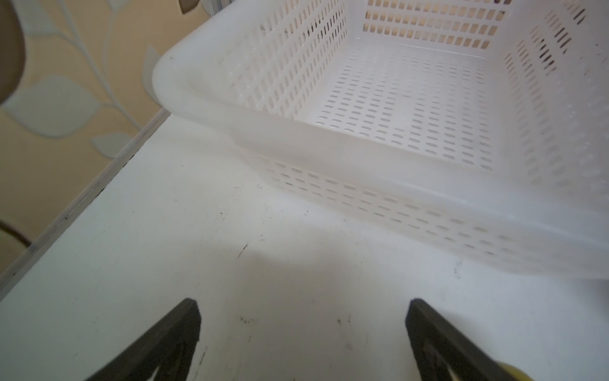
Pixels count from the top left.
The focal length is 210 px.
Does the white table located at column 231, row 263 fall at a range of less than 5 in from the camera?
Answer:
Nope.
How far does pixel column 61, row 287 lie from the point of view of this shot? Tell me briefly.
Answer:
5.8 in from the camera.
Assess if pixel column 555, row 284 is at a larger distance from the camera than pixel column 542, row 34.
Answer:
Nope.
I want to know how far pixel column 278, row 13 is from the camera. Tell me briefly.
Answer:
Looks like 6.6 in.
